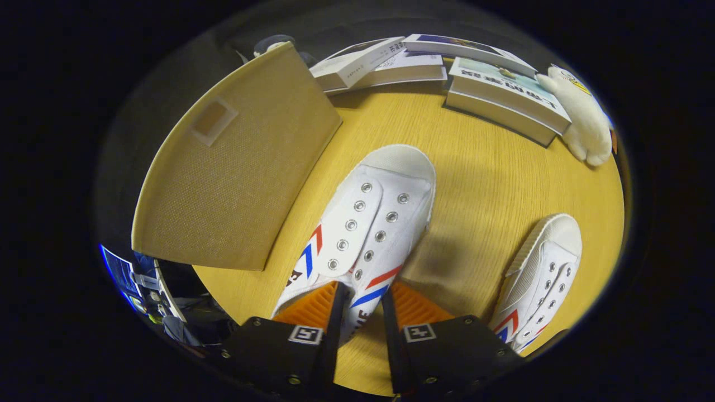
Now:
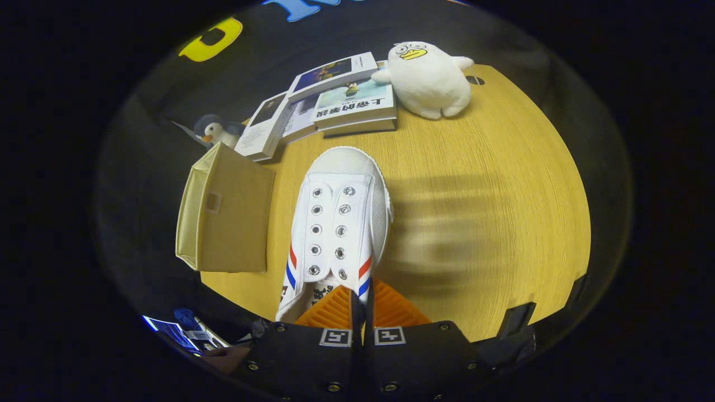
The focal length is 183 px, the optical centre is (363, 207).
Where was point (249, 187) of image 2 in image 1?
[295, 124]
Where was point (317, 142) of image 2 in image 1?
[431, 107]
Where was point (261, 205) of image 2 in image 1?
[299, 162]
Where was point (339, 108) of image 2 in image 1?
[500, 82]
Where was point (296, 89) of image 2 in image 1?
[419, 39]
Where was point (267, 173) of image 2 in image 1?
[332, 117]
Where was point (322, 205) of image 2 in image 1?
moved
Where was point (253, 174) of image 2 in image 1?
[311, 106]
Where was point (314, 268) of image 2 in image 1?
moved
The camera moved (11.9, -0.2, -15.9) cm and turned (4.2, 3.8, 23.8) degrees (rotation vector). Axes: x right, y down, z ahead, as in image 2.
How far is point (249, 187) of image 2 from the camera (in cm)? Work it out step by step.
Match in image 1: (295, 124)
Lens distortion: too large to triangulate
Estimated depth ≈ 33.6 cm
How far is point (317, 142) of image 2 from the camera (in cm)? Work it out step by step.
Match in image 1: (431, 107)
Lens distortion: too large to triangulate
Estimated depth ≈ 38.7 cm
